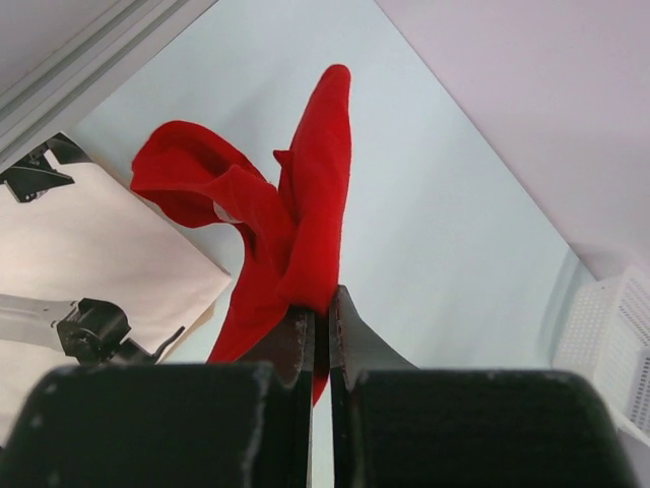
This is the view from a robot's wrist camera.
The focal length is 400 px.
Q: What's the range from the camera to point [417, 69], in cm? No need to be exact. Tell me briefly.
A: Roughly 65 cm from the viewpoint.
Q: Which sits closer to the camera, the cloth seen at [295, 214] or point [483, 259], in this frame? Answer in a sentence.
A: I'd say the cloth seen at [295, 214].
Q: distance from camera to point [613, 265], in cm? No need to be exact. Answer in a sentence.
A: It's about 80 cm away.
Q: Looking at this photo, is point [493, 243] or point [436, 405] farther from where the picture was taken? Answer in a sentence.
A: Point [493, 243] is more distant.
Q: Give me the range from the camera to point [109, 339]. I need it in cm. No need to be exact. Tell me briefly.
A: Estimated at 38 cm.
